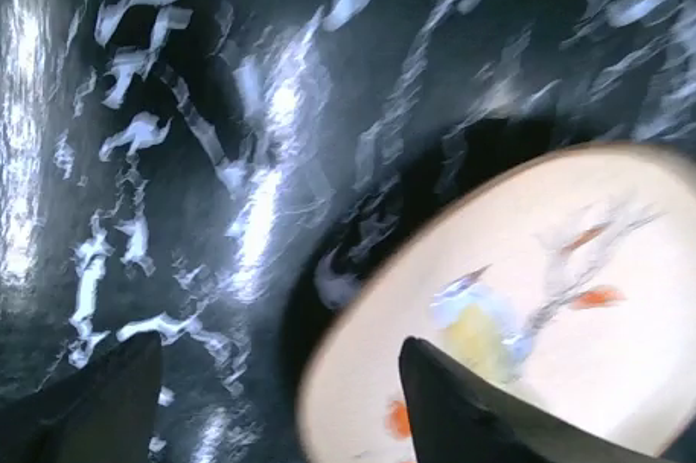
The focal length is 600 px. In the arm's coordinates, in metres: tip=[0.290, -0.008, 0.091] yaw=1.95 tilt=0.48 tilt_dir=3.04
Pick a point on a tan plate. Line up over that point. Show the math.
Tan plate: at (587, 280)
Going straight down, the gripper lands at: (233, 229)
Error right in the image ≈ 0.154 m
Error up in the image ≈ -0.032 m
Image right, in the arm's axes = (cos(yaw), sin(yaw)) = (cos(1.95), sin(1.95)) = (-0.370, 0.929)
Image up, in the arm's axes = (-sin(yaw), cos(yaw)) = (-0.929, -0.370)
Move = error right * image right + error up * image up = 0.154 * (-0.370, 0.929) + (-0.032) * (-0.929, -0.370) = (-0.027, 0.155) m
Goal = tip + move = (0.290, -0.008) + (-0.027, 0.155) = (0.263, 0.147) m
Distance to move = sqrt((-0.027)^2 + 0.155^2) = 0.157 m
Lined up already (within 0.02 m)? 0.157 >= 0.02, so no
